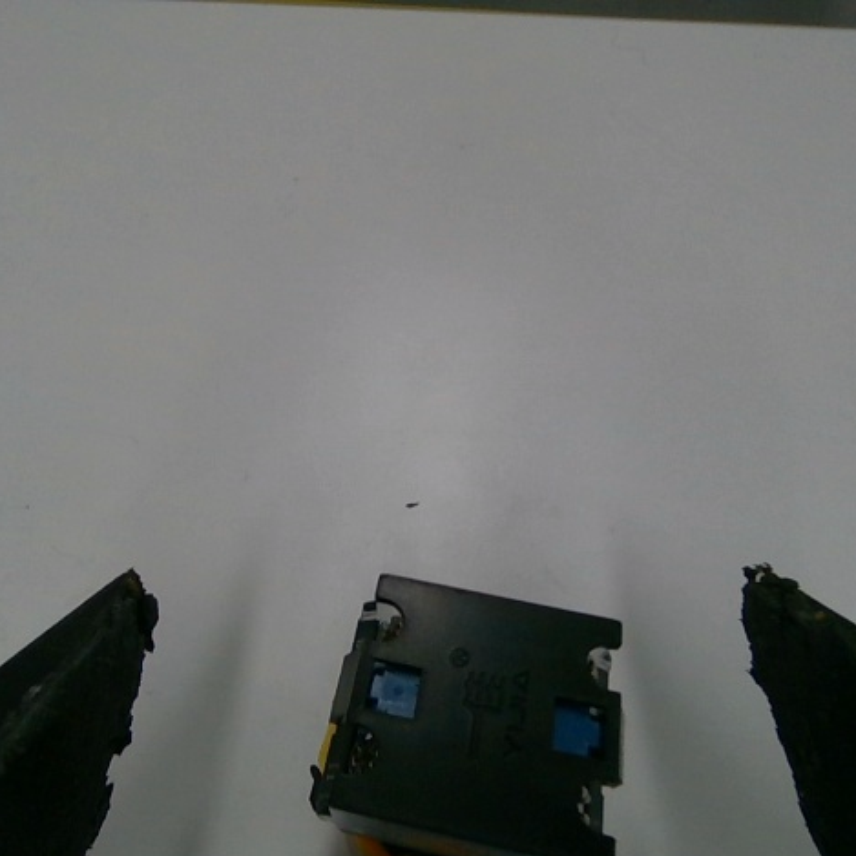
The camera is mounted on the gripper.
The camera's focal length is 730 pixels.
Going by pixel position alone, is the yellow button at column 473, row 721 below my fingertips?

Yes.

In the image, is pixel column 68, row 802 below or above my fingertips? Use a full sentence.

In the image, pixel column 68, row 802 is below the fingertips.

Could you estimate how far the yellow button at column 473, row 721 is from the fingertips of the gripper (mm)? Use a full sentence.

The straight-line distance between the gripper tips and the yellow button at column 473, row 721 is 19 mm.

